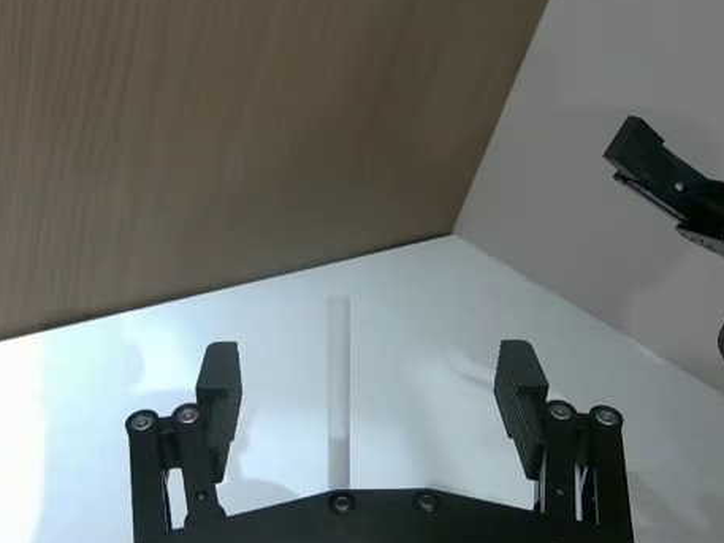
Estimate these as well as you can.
Q1. Could you check which is nearer to the camera, the spot at <688, 349> or the spot at <133, 168>?
A1. the spot at <133, 168>

Q2. Estimate how far the spot at <339, 306> lies from the straw at <341, 391> in the physical scene.
A2. 136mm

Q3. Has the straw at <341, 391> got more than 700mm of space between it and the camera? Answer yes or no.
A3. no

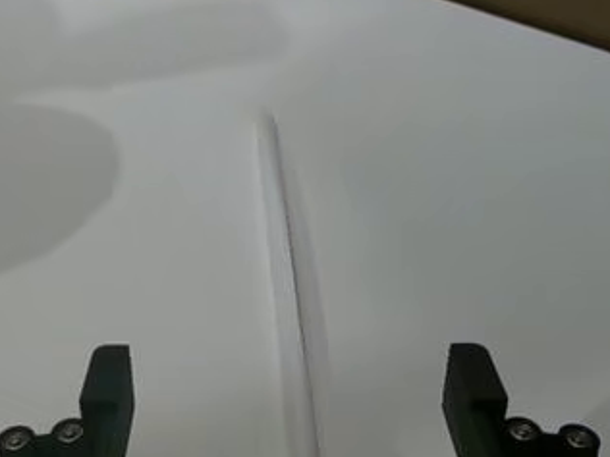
Q4. Could you check which is nearer to the camera, the spot at <570, 301> or the spot at <585, 182>?
A4. the spot at <570, 301>

Q5. Estimate how far the spot at <60, 265> lies from the straw at <290, 263> in the physical scene.
A5. 78mm

Q6. Has the straw at <290, 263> got more than 120mm of space between it and the camera? Answer yes or no.
A6. yes

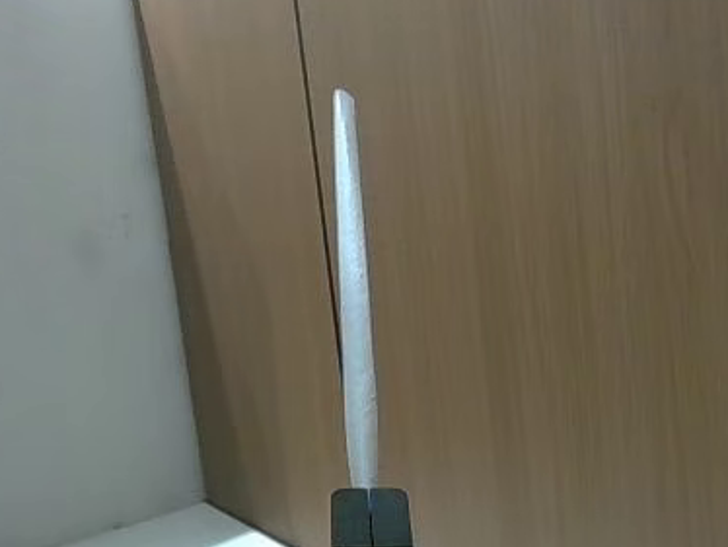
Q7. Could you check which is nearer to the camera, the spot at <82, 289> or the spot at <536, 351>?
A7. the spot at <536, 351>

Q8. Estimate how far the spot at <82, 289> lies from the spot at <236, 532> in the physical scene.
A8. 335mm

Q9. Has the spot at <666, 462> got more than 190mm of space between it and the camera? Answer yes or no.
A9. yes

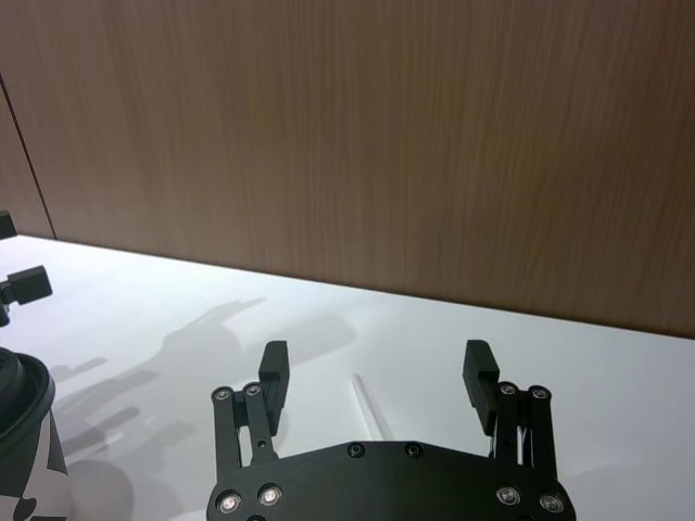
Q10. Could you check which is nearer to the camera, the spot at <60, 221> or the spot at <623, 157>?
A10. the spot at <623, 157>

Q11. Estimate how far the straw at <364, 399> lies from the spot at <654, 436> in the physical scene.
A11. 201mm

Q12. Has the straw at <364, 399> got more than 250mm of space between it and the camera? Answer yes or no.
A12. yes

